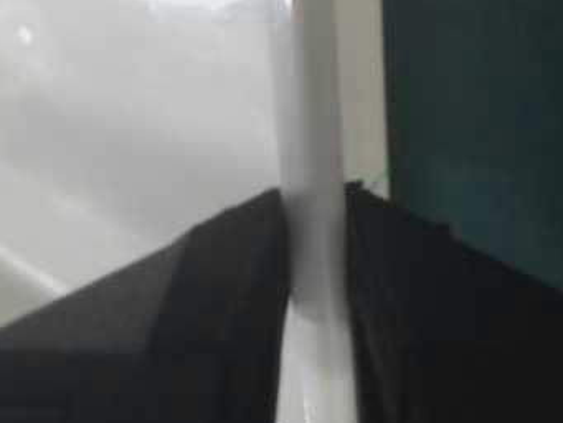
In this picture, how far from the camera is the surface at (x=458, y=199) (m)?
Roughly 0.187 m from the viewpoint.

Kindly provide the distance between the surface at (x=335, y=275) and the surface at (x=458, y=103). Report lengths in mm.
Around 43 mm, point to point.

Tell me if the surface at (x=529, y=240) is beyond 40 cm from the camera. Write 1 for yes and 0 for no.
0

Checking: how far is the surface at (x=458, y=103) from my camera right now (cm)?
Around 17.9 cm.

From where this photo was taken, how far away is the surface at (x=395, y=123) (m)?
Around 0.191 m.

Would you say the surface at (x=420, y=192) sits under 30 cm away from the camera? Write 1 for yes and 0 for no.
1

